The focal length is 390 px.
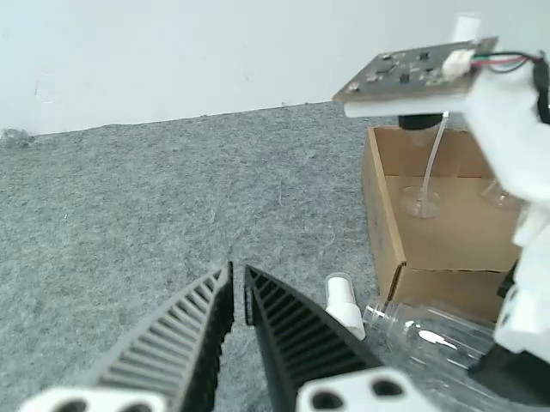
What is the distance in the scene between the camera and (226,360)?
21.7 cm

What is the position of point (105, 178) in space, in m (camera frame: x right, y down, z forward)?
(-0.148, -0.027, 0.340)

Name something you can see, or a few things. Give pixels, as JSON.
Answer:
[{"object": "box", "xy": [404, 233]}]

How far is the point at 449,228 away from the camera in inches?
10.79

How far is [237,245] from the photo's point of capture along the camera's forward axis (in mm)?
274

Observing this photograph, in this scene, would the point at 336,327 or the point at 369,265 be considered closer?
the point at 336,327

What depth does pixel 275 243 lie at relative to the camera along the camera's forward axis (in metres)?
0.274

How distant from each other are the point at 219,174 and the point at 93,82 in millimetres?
178

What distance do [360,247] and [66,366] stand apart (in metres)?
0.194

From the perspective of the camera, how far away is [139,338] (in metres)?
0.091

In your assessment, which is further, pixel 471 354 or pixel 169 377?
pixel 471 354

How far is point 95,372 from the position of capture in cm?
8.0

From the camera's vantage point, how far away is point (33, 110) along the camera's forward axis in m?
0.403

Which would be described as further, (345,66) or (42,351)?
(345,66)

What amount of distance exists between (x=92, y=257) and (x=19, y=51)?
9.24 inches

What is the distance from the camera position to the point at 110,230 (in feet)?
0.960

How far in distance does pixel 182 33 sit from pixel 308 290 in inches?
11.05

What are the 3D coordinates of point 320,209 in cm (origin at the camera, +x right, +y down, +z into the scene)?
(3.5, -0.1, 29.6)
